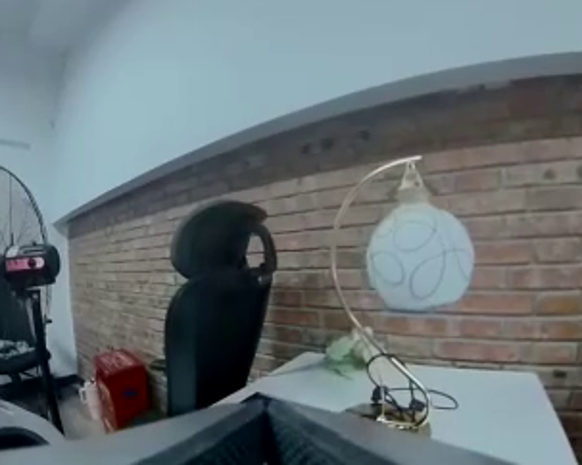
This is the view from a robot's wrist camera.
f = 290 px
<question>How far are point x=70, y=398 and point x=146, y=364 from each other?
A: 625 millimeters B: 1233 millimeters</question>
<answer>B</answer>
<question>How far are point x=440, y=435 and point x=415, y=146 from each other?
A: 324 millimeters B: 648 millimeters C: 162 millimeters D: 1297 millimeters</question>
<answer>B</answer>
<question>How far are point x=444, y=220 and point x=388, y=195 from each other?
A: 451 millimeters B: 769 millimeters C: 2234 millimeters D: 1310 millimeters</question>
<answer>A</answer>
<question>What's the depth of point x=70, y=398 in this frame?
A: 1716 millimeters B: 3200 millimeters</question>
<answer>A</answer>
